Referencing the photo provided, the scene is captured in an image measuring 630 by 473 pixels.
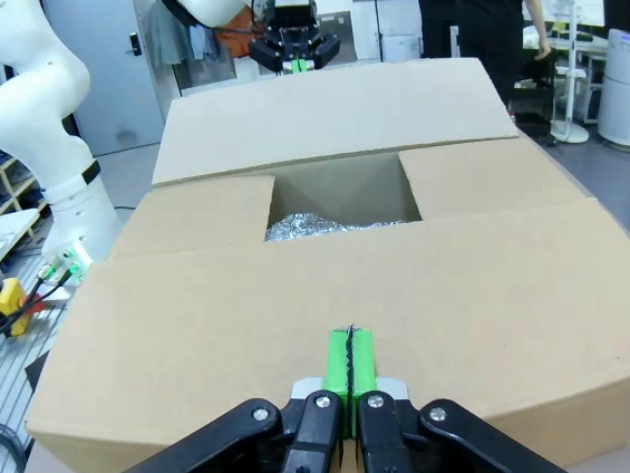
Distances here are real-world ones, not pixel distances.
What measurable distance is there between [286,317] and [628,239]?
0.200 m

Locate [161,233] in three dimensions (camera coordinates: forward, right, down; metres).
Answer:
(0.290, -0.116, -0.002)

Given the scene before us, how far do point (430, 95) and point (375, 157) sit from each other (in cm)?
9.2

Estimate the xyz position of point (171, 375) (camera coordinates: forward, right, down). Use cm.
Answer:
(17.0, -6.6, 6.3)

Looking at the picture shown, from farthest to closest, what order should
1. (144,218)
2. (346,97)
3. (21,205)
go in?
(21,205) > (346,97) > (144,218)

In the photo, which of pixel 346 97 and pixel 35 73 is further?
pixel 35 73

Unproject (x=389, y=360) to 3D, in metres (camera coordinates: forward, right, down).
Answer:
(0.154, 0.029, 0.049)

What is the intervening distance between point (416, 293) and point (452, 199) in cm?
10.4

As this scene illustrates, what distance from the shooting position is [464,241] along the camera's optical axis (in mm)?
208

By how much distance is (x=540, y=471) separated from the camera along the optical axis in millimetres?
68

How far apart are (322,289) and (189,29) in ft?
13.060

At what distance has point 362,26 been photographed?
3.549 m

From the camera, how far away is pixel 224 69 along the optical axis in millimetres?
3878

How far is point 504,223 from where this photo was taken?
0.711 feet

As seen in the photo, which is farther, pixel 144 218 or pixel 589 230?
pixel 144 218

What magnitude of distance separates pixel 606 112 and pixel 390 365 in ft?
10.651

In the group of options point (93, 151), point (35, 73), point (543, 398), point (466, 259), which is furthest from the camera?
point (93, 151)

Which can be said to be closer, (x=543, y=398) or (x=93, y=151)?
(x=543, y=398)

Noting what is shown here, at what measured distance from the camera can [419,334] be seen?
161 mm

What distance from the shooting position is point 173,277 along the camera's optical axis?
0.215 meters

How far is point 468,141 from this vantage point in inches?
13.04

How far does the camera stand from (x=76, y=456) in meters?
0.162

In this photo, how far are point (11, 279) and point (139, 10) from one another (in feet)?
11.499
